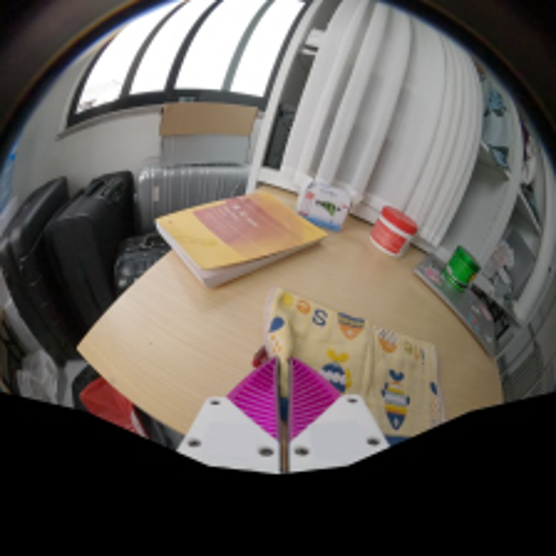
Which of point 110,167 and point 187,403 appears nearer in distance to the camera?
point 187,403

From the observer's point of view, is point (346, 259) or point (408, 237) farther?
point (408, 237)

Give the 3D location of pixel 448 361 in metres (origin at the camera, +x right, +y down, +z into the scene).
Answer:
(0.270, 0.133, 0.243)

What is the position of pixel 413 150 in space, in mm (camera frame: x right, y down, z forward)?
(333, -314, 385)

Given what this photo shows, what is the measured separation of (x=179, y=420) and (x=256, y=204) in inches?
14.26

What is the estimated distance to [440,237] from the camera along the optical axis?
0.46 m

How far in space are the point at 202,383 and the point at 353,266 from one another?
303mm

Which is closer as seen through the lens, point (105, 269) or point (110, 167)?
point (105, 269)

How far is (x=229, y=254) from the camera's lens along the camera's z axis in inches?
10.09

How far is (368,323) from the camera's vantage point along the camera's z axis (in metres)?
0.25

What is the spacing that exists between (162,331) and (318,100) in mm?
510

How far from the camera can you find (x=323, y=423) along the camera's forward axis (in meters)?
0.08

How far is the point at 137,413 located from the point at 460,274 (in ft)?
3.54

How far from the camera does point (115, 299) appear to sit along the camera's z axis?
582 millimetres

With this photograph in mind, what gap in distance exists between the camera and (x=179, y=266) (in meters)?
0.26

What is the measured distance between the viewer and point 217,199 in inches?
29.20

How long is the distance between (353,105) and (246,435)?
54.9cm

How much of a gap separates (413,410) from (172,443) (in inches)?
29.42

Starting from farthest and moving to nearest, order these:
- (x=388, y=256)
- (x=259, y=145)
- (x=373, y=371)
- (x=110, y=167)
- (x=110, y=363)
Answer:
(x=110, y=167) > (x=259, y=145) > (x=388, y=256) > (x=373, y=371) > (x=110, y=363)

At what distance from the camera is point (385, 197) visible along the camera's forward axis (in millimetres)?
485

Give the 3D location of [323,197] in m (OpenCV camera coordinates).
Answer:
(0.091, -0.161, 0.410)

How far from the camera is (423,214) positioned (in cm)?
44.2

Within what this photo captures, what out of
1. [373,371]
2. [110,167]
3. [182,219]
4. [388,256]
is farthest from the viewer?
[110,167]
